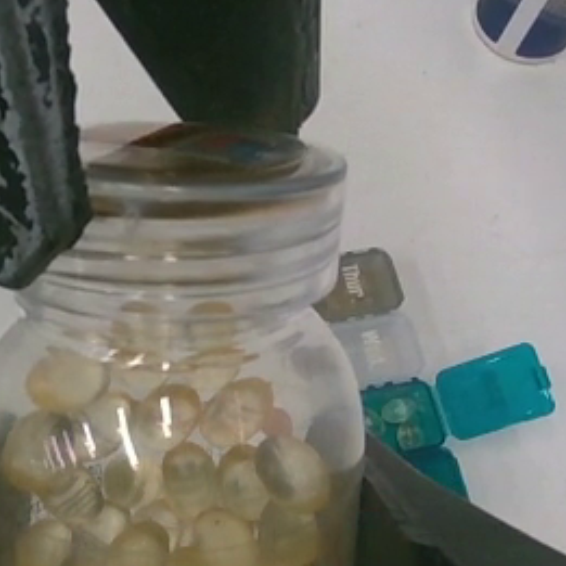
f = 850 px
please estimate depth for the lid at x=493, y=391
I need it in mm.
316 millimetres

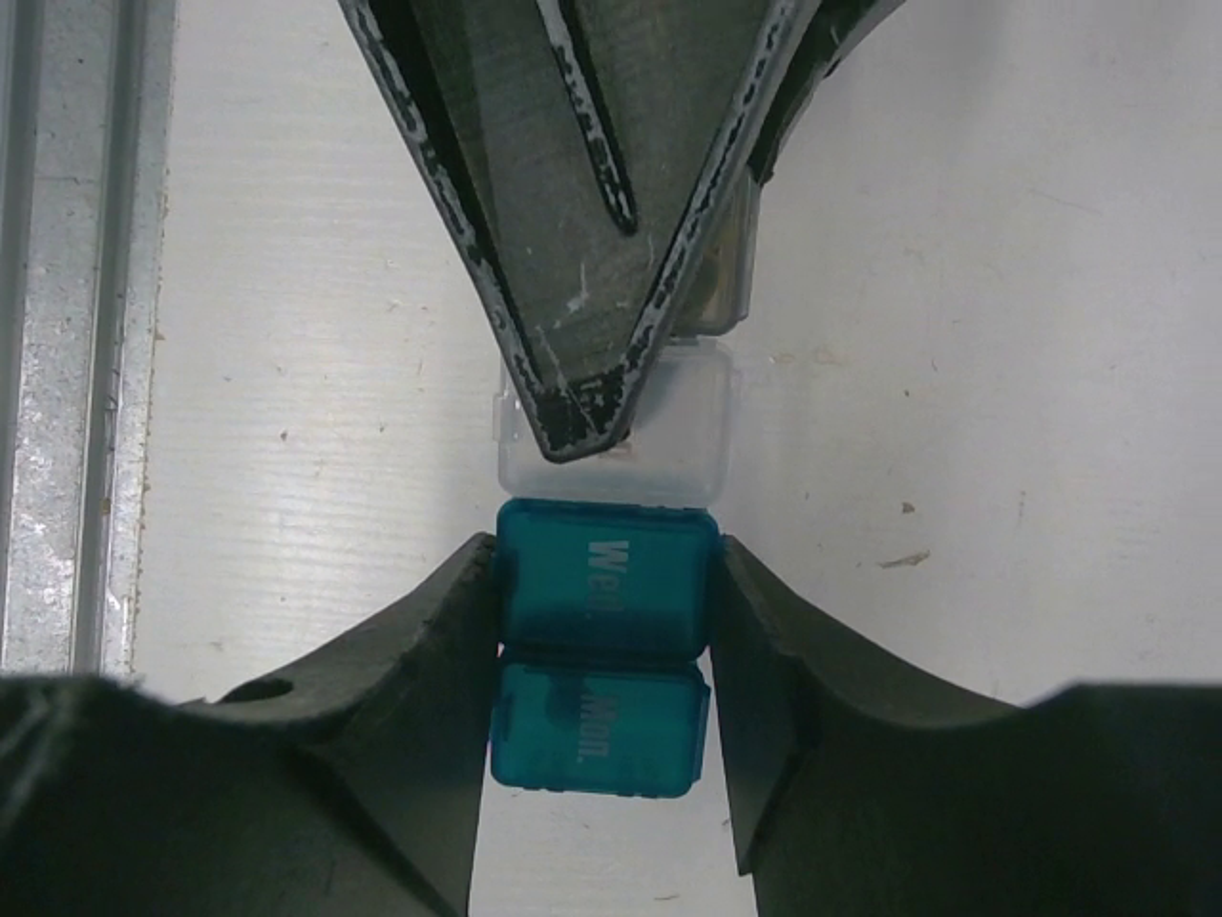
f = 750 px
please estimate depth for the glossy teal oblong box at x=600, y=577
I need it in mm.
131 millimetres

